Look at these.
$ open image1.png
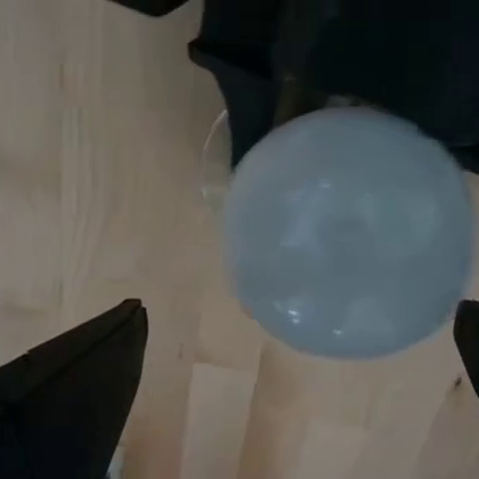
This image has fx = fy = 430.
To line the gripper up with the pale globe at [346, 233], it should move 8 mm right and 25 mm up.
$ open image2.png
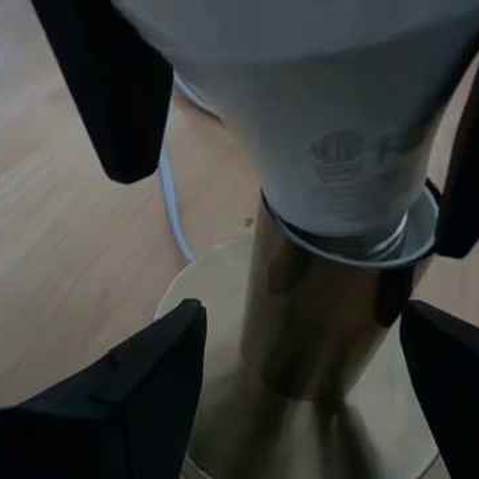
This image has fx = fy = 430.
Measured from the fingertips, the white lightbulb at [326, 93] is 70 mm away.
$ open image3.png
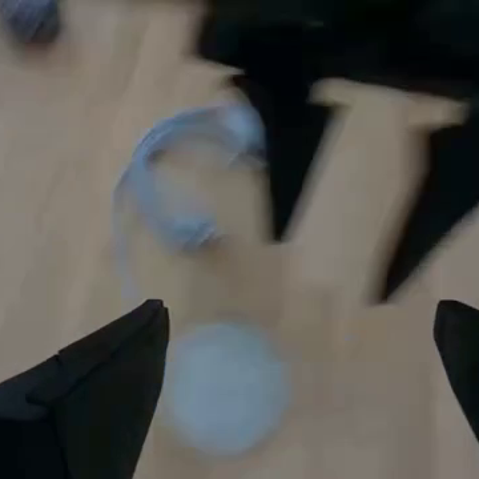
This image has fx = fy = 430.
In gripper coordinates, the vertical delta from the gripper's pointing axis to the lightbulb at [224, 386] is 160 mm down.
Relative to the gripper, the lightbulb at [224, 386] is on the left.
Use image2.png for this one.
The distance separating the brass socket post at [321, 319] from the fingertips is 13 mm.
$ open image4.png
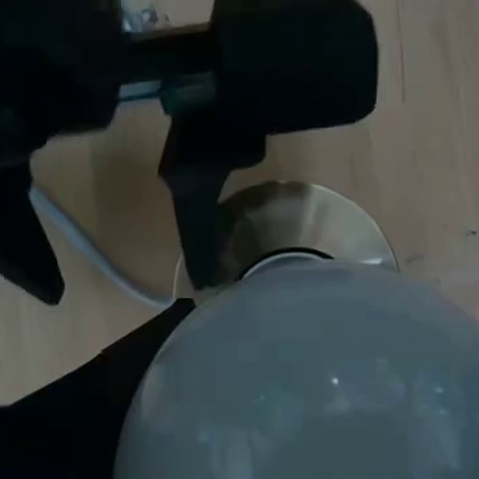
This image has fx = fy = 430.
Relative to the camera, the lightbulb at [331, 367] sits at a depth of 57 mm.
